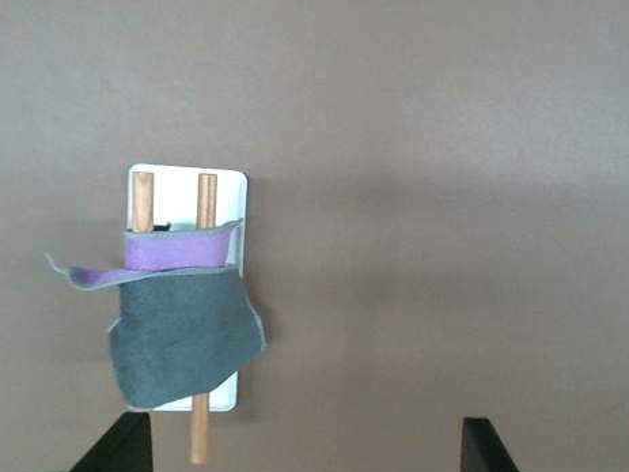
camera-nearest of the spot at (x=180, y=318) and the spot at (x=544, y=346) = The spot at (x=180, y=318)
viewer distance to the spot at (x=549, y=384) = 22.4 inches
depth reading for the spot at (x=38, y=397) = 20.4 inches
depth of the spot at (x=617, y=44) = 20.4 inches
lens-to-spot at (x=362, y=336) distance = 21.3 inches
the spot at (x=597, y=415) camera range = 22.9 inches
